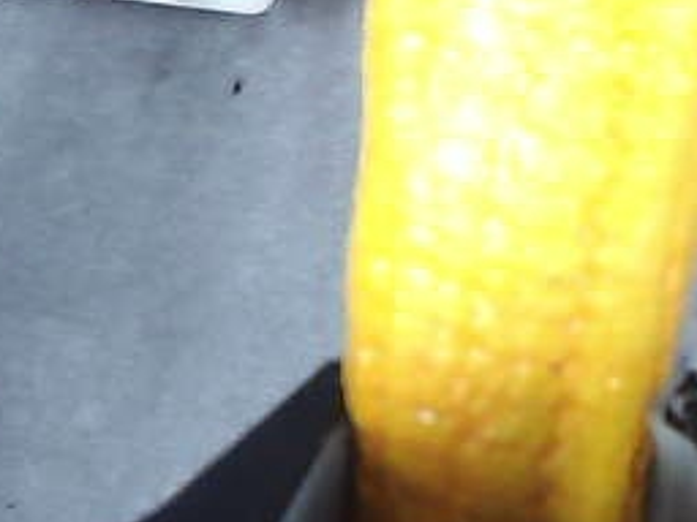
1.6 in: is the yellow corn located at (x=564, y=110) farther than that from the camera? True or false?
true
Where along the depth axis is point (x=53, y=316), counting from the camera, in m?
0.36
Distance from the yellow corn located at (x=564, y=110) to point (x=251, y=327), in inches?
10
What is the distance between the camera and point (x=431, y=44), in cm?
10
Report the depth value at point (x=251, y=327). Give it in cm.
35
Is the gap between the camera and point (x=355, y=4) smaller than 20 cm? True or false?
false
